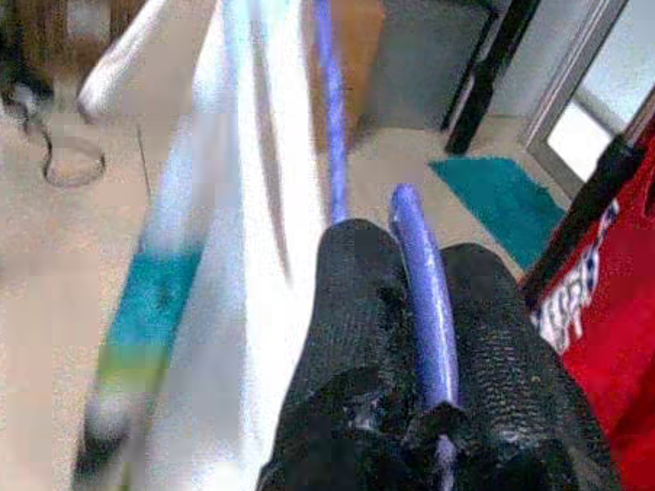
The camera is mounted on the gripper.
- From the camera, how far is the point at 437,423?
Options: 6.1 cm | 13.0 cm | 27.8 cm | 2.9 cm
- 6.1 cm
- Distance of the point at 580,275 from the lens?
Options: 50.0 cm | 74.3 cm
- 50.0 cm
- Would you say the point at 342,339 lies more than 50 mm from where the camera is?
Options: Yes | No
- Yes
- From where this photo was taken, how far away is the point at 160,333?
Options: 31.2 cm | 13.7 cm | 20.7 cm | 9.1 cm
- 31.2 cm
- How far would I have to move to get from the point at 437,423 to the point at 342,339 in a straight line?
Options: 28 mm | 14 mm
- 14 mm
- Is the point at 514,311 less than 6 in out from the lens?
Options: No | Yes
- Yes
